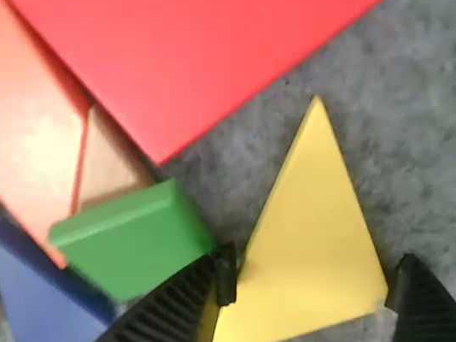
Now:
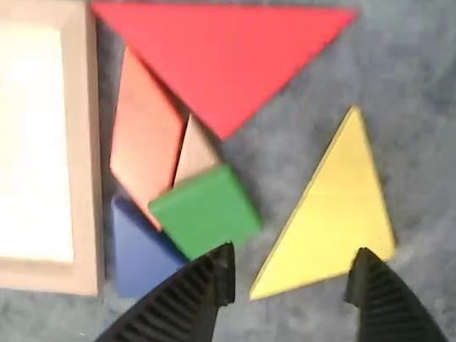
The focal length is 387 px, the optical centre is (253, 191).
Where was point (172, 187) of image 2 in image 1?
[75, 213]
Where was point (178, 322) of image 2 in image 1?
on the gripper
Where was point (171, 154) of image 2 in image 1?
[69, 164]
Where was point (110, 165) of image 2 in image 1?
out of view
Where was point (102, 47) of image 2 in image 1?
out of view
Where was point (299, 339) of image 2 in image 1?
out of view
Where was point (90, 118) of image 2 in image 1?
out of view
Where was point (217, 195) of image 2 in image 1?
[135, 228]
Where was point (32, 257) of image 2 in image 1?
out of view
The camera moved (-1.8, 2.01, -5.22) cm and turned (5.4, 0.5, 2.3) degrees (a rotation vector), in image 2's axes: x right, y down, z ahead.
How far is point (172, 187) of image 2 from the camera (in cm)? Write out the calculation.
Same point in image 1: (75, 213)
Lens distortion: small
Without the rotation = (75, 213) rotated by (-5.4, -0.5, -2.3) degrees = (71, 257)
Parallax in x = 71 - 172 = -101 px
Pixels from centre = 71 - 253 = -182 px
Depth = (focal length * move right - pixels from centre * move ahead) / parallax = (387 * (-1.8) - (-182) * (-5.22)) / (-101) = (-696.6 - 950.04) / (-101) = -1646.64 / (-101) = 16.3 cm
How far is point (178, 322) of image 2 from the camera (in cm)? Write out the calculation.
Same point in image 1: it moves with the camera, so can't triangulate
Estimated depth ~ 9.2 cm
